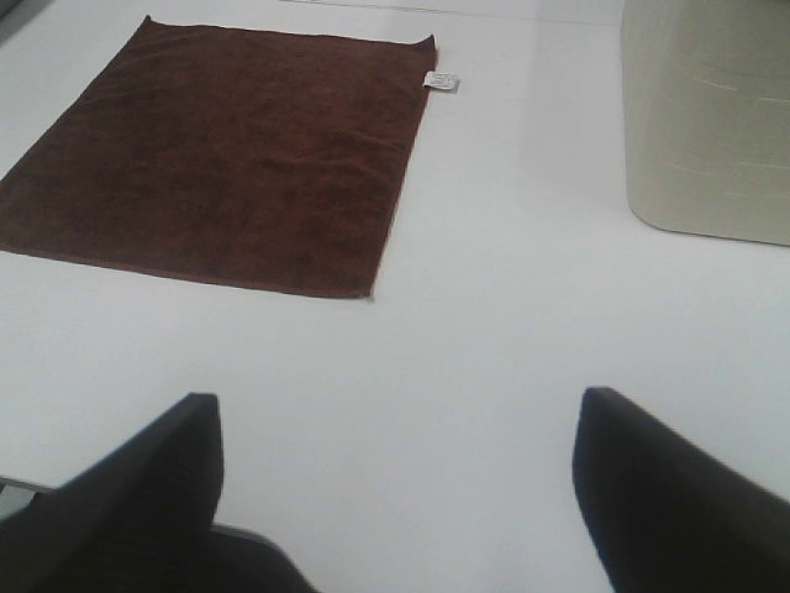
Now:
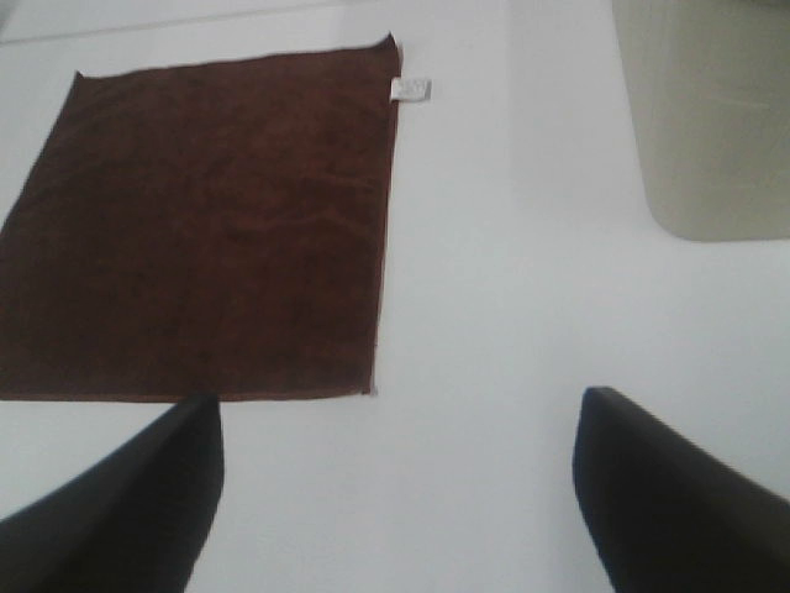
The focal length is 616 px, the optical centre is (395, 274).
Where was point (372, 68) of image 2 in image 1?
[410, 60]
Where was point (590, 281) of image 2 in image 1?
[572, 246]
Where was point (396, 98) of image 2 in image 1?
[429, 85]
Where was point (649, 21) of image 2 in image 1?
[655, 36]
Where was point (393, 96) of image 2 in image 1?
[425, 84]
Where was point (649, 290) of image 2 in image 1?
[621, 261]
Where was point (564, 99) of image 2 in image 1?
[572, 112]
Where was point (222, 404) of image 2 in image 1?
[235, 289]
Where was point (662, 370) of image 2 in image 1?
[622, 320]
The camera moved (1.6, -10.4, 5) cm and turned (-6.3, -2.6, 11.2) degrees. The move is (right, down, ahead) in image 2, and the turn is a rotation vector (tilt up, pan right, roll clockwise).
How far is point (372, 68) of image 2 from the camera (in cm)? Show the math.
Match in image 1: (410, 60)
Lens distortion: small
With the camera's turn undone = (410, 60) rotated by (6.3, 2.6, -11.2) degrees = (389, -21)
Disparity in y = -21 − 68 = -89 px
Pixels from centre = -21 − 274 = -295 px
Depth = (focal length × move down − pixels from centre × move ahead) / disparity = (616 × (-10.4) − (-295) × 5) / (-89) = (-6406.4 − (-1475)) / (-89) = -4931.4 / (-89) = 55.4 cm
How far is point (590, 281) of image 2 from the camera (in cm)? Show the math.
Match in image 1: (572, 246)
Lens distortion: small
With the camera's turn undone = (572, 246) rotated by (6.3, 2.6, -11.2) degrees = (589, 139)
Disparity in y = 139 − 281 = -142 px
Pixels from centre = 139 − 274 = -135 px
Depth = (focal length × move down − pixels from centre × move ahead) / disparity = (616 × (-10.4) − (-135) × 5) / (-142) = (-6406.4 − (-675)) / (-142) = -5731.4 / (-142) = 40.4 cm
